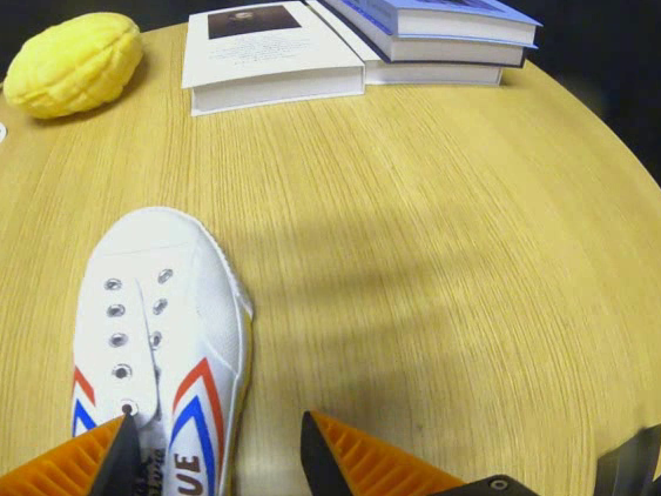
- Camera distance of pixel <466, 182>?
- 276mm
- Between pixel <451, 29> and the wooden table at <453, 273>, how far is it?
- 255mm
- How far away does the blue-covered book at <425, 4> sit from the point where this was shot?
- 277mm
- What's the additional depth of the yellow bread-shaped toy at <75, 64> compared with the wooden table at <453, 273>?
- 45mm
